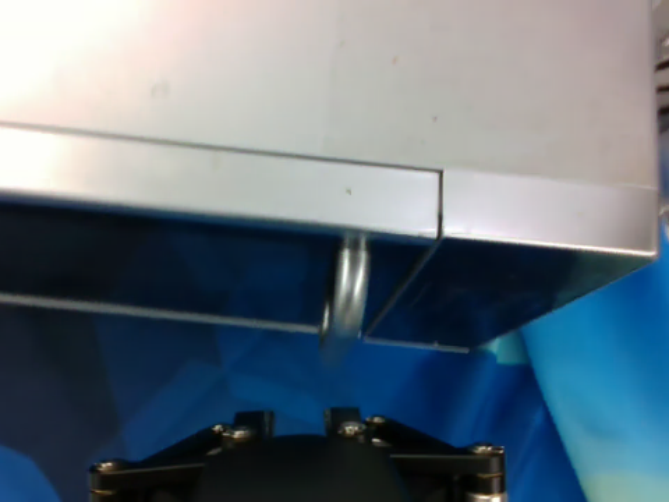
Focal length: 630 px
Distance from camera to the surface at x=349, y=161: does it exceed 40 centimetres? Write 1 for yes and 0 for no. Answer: 0
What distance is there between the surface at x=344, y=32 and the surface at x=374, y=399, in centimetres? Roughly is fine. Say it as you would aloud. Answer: Thirty centimetres.
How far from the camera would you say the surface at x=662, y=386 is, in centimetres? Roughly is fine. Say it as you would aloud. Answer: Forty-six centimetres.
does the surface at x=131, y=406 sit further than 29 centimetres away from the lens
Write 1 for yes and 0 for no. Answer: 1
